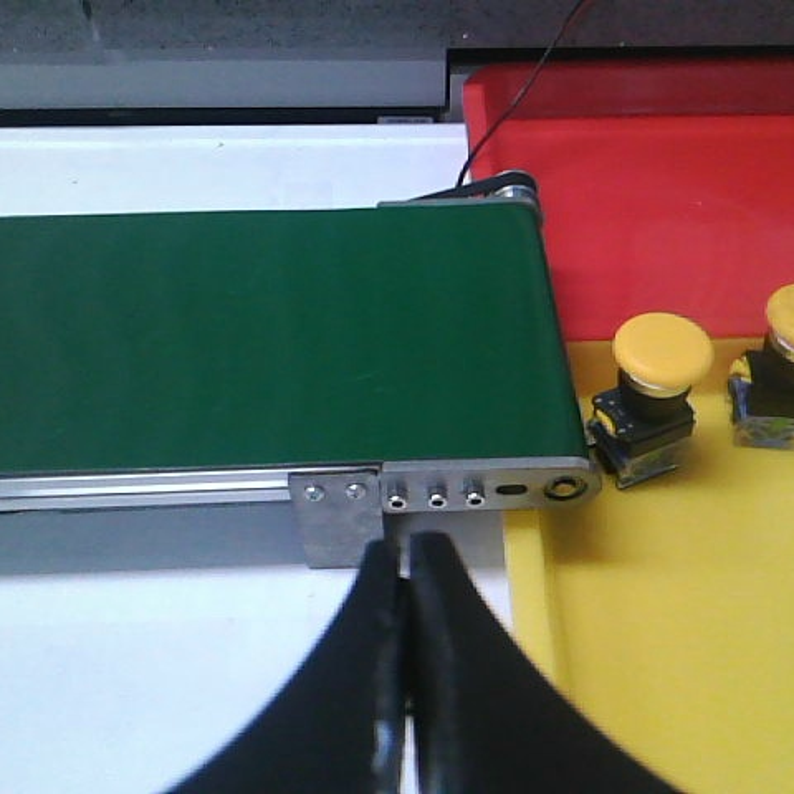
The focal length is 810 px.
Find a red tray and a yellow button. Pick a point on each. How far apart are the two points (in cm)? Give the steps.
Red tray: at (705, 182), depth ≈ 51.1 cm
Yellow button: at (662, 348), depth ≈ 31.7 cm
Difference in the image plane ≈ 14.1 cm
Depth difference = 51.1 − 31.7 = 19.4 cm
Straight-line distance = √(difference in the image plane² + depth difference²) = √(14.1² + 19.4²) = 24.0 cm
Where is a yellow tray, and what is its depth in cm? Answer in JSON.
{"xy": [735, 611], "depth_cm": 32.6}
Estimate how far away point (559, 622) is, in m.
0.324
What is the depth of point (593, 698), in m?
0.306
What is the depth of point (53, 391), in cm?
31.7
